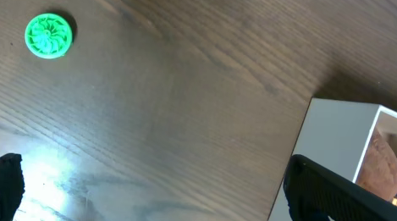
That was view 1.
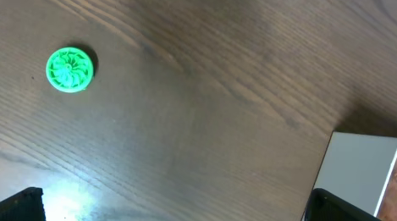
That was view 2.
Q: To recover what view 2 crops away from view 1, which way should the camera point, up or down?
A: down
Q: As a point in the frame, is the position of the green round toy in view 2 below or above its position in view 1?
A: below
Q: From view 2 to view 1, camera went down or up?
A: down
